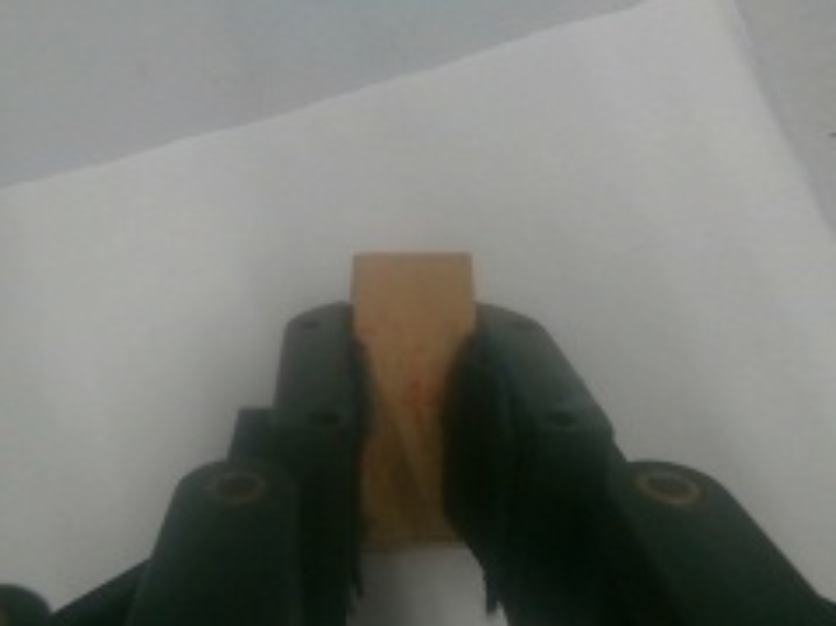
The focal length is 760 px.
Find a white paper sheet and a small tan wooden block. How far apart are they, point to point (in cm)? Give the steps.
White paper sheet: pixel (82, 299), depth ≈ 11.6 cm
Small tan wooden block: pixel (411, 288), depth ≈ 9.4 cm
Difference in the image plane ≈ 4.8 cm
Depth difference = 11.6 - 9.4 = 2.2 cm
Straight-line distance = sqrt(difference in the image plane^2 + depth difference^2) = sqrt(4.8^2 + 2.2^2) = 5.3 cm
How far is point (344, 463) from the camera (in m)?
0.08
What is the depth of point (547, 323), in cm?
11.8
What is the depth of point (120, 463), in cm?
10.9
